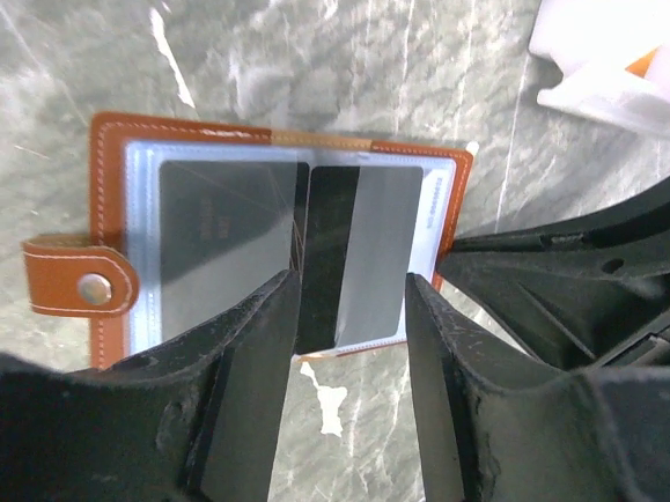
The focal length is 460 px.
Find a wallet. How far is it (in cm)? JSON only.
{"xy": [206, 207], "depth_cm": 16.0}
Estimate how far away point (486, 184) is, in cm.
23.9
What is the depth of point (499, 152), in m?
0.236
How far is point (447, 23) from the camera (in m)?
0.194
